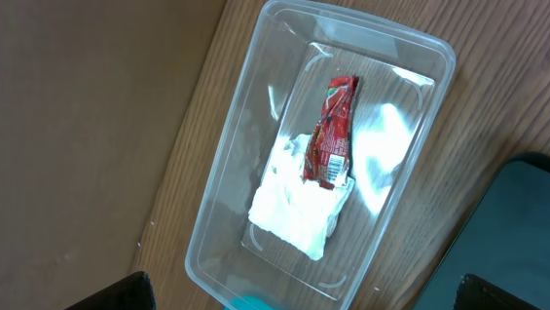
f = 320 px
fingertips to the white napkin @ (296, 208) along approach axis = 26.5 centimetres.
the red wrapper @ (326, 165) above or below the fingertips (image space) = Above.
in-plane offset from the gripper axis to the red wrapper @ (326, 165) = Right by 2.5 centimetres and down by 6.7 centimetres.
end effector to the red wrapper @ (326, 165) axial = 25.6 centimetres.
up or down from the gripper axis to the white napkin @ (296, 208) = Down.
